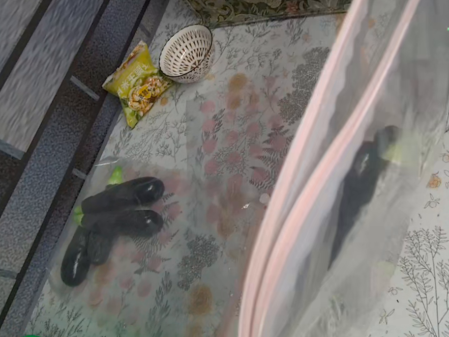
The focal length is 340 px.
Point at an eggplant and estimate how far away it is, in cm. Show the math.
Location: (138, 193)
Opposite edges: (82, 207), (164, 186)
Apparent span = √((164 − 82)² + (207 − 186)²) = 85 px
Actual span ≈ 14.3 cm
Distance = focal length × actual span / apparent span = 340 × 14.3 / 85 = 57.2 cm
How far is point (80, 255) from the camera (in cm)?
57.5
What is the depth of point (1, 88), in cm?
57.4
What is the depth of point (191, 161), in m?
0.598
